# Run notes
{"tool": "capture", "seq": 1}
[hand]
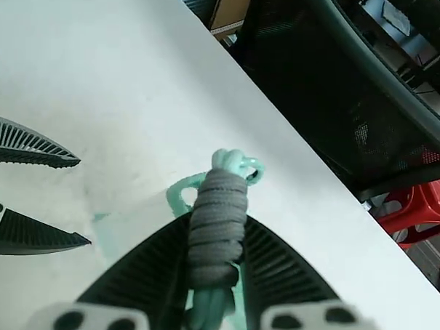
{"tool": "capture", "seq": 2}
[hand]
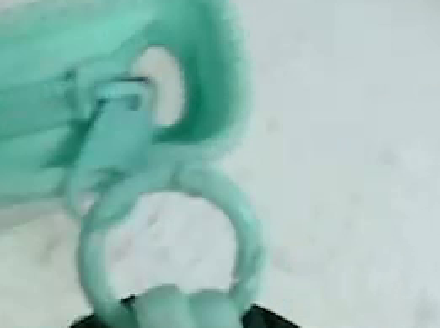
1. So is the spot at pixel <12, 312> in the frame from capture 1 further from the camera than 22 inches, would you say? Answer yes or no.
No
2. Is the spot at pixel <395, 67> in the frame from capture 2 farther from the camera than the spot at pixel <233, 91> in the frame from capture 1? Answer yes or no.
No
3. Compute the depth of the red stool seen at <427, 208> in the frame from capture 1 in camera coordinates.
About 41.0 inches
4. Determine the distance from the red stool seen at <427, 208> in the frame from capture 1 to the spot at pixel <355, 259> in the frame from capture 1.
About 28.3 inches
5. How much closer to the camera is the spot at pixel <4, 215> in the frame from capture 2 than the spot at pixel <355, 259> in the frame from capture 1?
7.9 inches
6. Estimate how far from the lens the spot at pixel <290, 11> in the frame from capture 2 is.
About 13.2 inches
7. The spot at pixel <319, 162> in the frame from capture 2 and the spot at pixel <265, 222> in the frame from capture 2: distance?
About 1.4 inches
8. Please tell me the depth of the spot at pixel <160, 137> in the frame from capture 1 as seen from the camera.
About 17.0 inches
